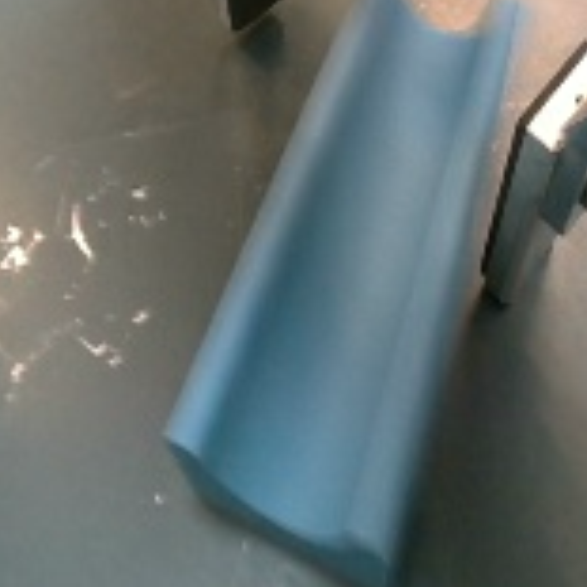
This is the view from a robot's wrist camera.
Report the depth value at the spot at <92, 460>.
12.2cm, roughly.
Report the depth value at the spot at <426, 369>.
11.4cm, roughly.
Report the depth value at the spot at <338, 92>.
14.2cm, roughly.
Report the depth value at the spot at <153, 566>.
11.3cm, roughly.
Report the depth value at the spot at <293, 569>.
11.0cm, roughly.
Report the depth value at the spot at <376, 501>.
11.2cm, roughly.
